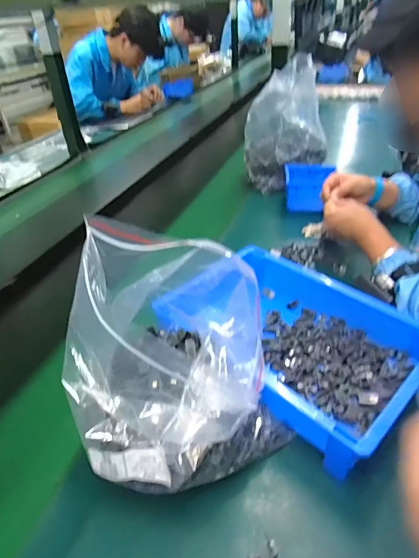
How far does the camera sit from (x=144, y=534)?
371 mm

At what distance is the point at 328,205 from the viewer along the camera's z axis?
681 mm

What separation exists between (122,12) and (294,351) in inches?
73.34

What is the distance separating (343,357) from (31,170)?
3.699ft

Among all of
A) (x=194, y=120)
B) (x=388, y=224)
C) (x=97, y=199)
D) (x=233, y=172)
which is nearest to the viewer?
(x=388, y=224)

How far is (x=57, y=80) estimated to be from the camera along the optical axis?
1.23 meters

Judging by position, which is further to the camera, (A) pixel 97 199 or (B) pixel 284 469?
(A) pixel 97 199

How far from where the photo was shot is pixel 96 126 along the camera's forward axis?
158.7 cm

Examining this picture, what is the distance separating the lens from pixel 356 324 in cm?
54.4

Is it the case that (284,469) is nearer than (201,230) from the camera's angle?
Yes

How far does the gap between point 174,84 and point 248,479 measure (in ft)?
6.97

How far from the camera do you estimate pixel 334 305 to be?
56.0 centimetres

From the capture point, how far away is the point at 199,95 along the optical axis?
2347 mm

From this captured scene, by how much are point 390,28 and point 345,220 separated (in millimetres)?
270

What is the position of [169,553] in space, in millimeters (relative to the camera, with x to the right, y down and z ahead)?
(-37, 249, 360)

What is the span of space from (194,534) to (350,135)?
2013 millimetres

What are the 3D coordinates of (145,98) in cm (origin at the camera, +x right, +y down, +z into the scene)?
(-31.2, -88.4, 193.8)

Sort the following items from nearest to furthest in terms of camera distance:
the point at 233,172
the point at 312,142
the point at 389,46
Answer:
1. the point at 389,46
2. the point at 312,142
3. the point at 233,172

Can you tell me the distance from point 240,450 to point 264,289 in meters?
0.28

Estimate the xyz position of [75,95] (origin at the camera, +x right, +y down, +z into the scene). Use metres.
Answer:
(-0.590, -0.809, 1.748)

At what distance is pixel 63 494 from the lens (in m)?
0.39

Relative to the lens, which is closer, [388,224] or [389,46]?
[389,46]

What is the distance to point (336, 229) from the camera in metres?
0.67
